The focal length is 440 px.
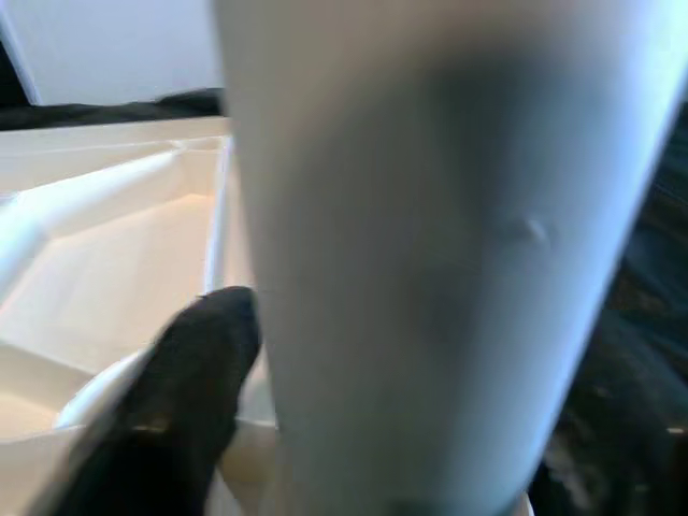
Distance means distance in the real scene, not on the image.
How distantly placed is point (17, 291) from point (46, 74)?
420 mm

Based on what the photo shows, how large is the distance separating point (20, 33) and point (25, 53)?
0.72 inches

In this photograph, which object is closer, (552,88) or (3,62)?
(552,88)

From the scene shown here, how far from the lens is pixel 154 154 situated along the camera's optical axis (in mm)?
260

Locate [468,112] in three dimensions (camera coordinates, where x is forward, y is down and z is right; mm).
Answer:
(80, -26, 23)

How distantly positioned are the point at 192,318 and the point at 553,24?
69 millimetres

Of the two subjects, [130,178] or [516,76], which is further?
[130,178]

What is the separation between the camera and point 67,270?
18.3 centimetres

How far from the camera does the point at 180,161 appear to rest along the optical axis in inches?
10.06

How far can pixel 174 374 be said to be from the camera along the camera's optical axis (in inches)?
2.48

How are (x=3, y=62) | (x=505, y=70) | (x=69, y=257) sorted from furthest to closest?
1. (x=3, y=62)
2. (x=69, y=257)
3. (x=505, y=70)

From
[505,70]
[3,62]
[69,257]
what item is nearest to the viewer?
[505,70]

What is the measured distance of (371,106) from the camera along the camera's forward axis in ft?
0.241

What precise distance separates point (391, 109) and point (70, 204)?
20.8 centimetres

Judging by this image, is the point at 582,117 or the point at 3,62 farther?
the point at 3,62

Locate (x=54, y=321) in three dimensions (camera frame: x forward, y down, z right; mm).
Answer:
(149, 24, -100)

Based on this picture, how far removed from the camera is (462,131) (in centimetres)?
8.5

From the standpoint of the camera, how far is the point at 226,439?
7.0 centimetres

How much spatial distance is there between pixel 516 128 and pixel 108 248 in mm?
188

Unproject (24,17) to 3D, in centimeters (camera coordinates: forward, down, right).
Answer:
(44.8, -24.5, -33.2)

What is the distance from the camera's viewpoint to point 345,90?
0.067 meters

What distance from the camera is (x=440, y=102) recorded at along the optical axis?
7.6cm
